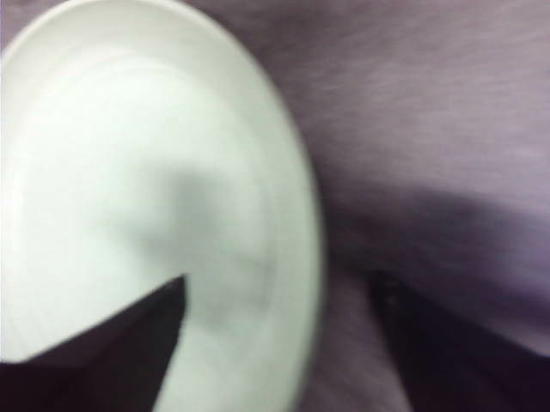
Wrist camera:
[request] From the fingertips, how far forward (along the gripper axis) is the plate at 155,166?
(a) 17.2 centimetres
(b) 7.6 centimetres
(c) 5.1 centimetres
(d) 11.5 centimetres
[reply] (c) 5.1 centimetres
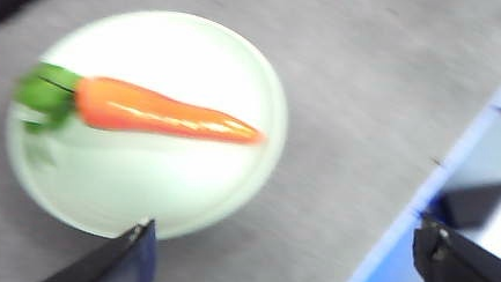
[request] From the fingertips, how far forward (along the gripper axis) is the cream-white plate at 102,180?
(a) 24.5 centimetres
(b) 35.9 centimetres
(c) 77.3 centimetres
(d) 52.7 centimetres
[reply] (a) 24.5 centimetres
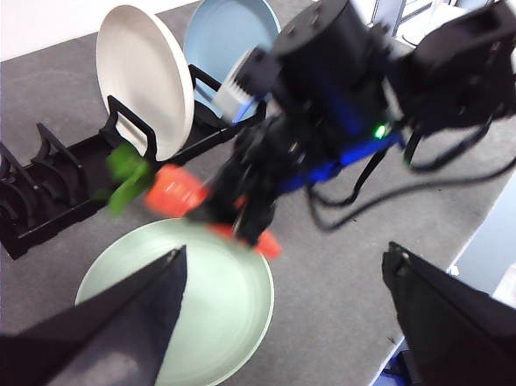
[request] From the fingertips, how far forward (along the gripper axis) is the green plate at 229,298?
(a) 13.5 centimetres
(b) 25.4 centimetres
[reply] (b) 25.4 centimetres
